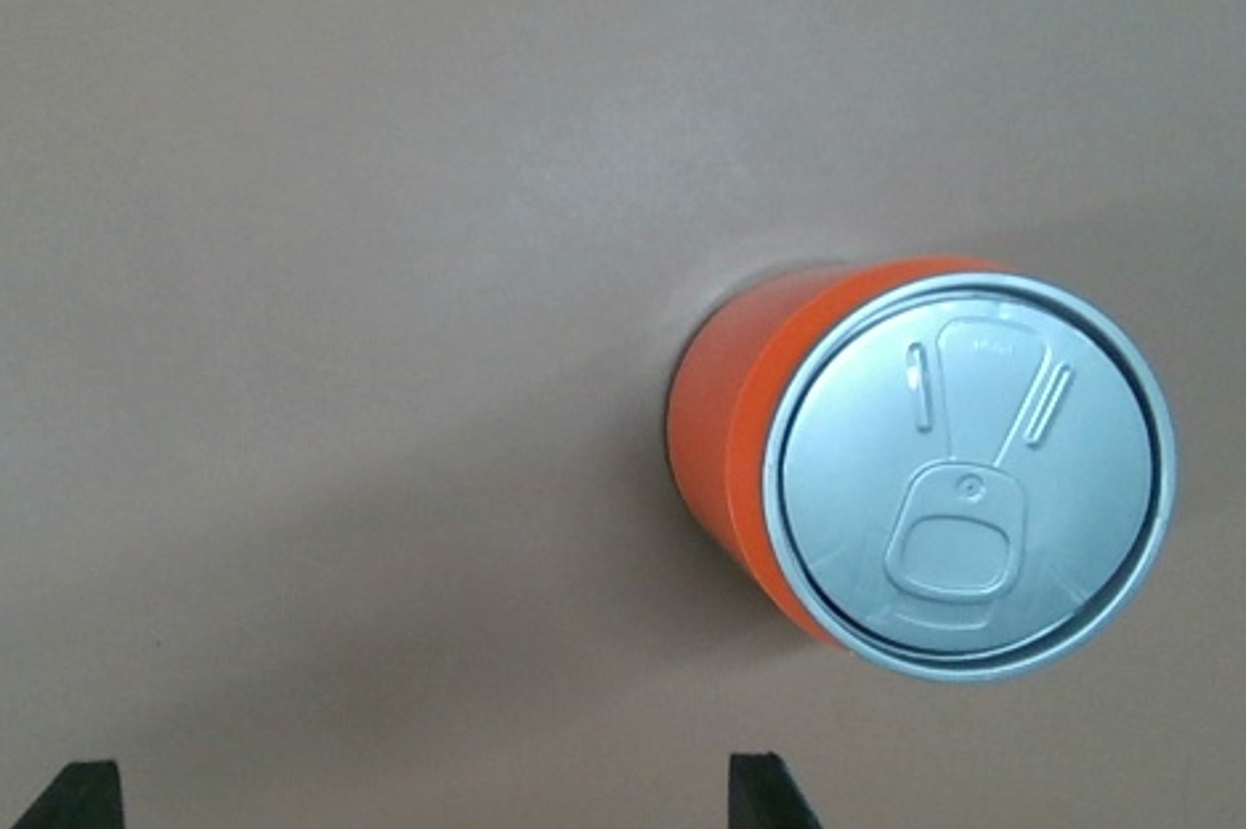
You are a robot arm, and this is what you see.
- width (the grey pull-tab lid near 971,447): 16 cm.
